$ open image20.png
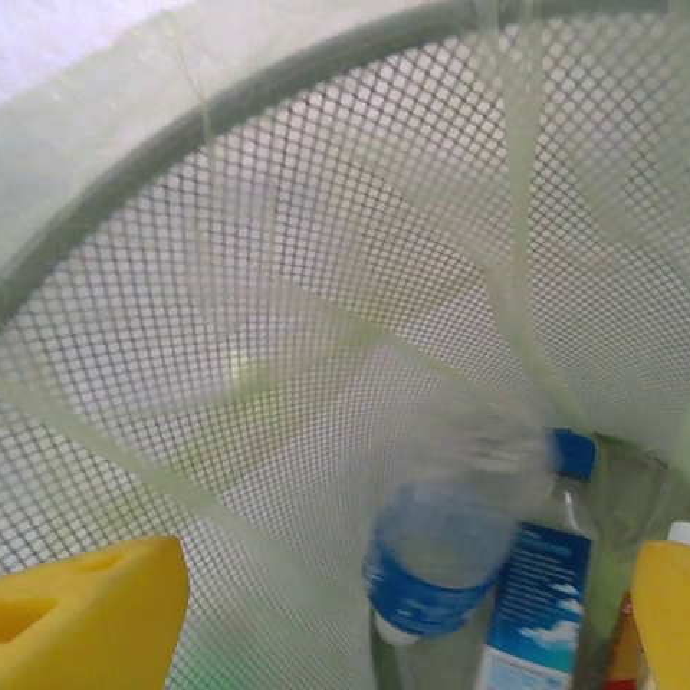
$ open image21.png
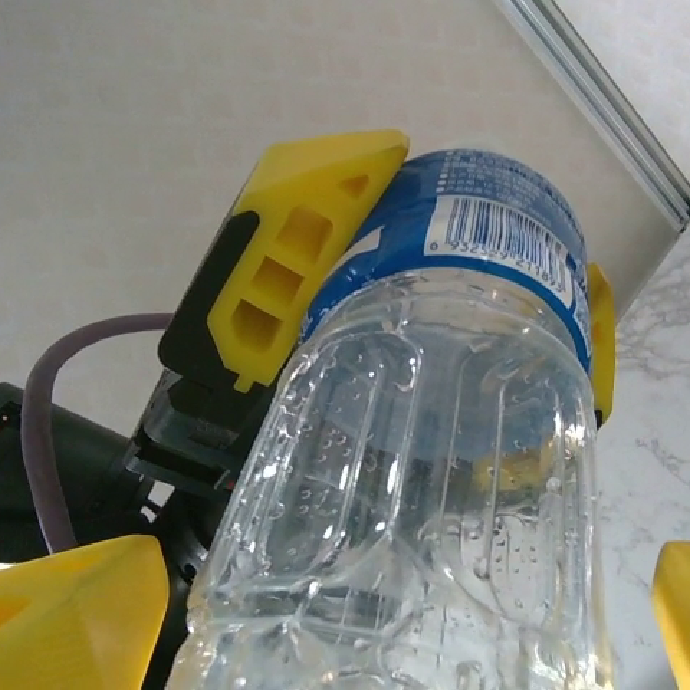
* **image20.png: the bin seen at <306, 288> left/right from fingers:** left 3cm
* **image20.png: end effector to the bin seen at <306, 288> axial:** 10cm
